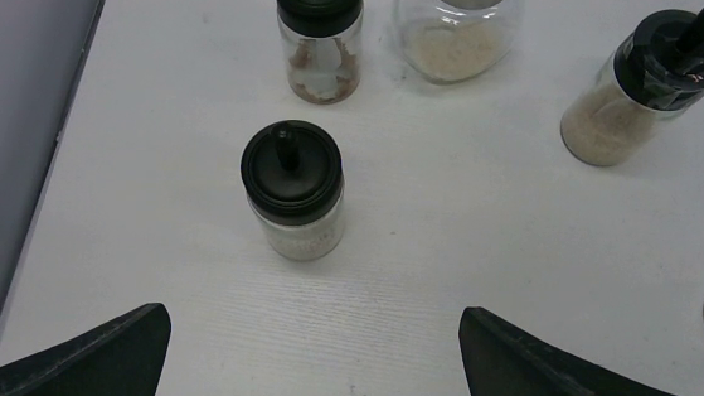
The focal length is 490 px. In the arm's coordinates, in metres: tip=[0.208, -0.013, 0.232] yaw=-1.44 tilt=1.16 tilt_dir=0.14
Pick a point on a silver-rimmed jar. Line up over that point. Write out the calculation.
Silver-rimmed jar: at (457, 13)
Spot straight below the gripper: (330, 365)
Gap right in the image ≈ 0.091 m
Gap up in the image ≈ 0.241 m
Image right, in the arm's axes = (cos(yaw), sin(yaw)) = (cos(-1.44), sin(-1.44)) = (0.130, -0.991)
Image up, in the arm's axes = (-sin(yaw), cos(yaw)) = (0.991, 0.130)
Move = gap right · image right + gap up · image up = 0.091 · (0.130, -0.991) + 0.241 · (0.991, 0.130) = (0.251, -0.059) m
New position = tip + move = (0.208, -0.013) + (0.251, -0.059) = (0.459, -0.072) m
Distance to move = √(0.251² + (-0.059)²) = 0.258 m
Already lined up (within 0.02 m)? 0.258 ≥ 0.02, so no
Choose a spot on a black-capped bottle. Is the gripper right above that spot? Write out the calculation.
Black-capped bottle: at (294, 189)
Spot straight below the gripper: (330, 365)
Gap right in the image ≈ -0.020 m
Gap up in the image ≈ 0.093 m
Image right, in the arm's axes = (cos(yaw), sin(yaw)) = (cos(-1.44), sin(-1.44)) = (0.130, -0.991)
Image up, in the arm's axes = (-sin(yaw), cos(yaw)) = (0.991, 0.130)
Move = gap right · image right + gap up · image up = -0.020 · (0.130, -0.991) + 0.093 · (0.991, 0.130) = (0.090, 0.032) m
New position = tip + move = (0.208, -0.013) + (0.090, 0.032) = (0.298, 0.019) m
Distance to move = √(0.090² + 0.032²) = 0.096 m
Lined up (within 0.02 m)? 0.096 ≥ 0.02, so no
